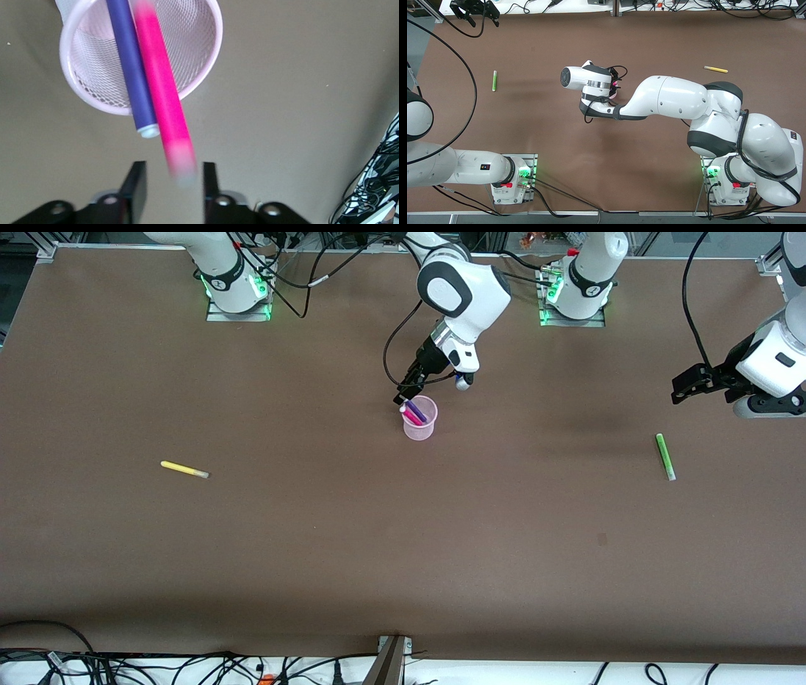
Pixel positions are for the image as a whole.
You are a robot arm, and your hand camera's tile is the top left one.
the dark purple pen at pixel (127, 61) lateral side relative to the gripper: left
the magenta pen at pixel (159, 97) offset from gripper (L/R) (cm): left 1
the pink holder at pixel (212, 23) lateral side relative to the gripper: right
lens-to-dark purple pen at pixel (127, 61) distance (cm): 16
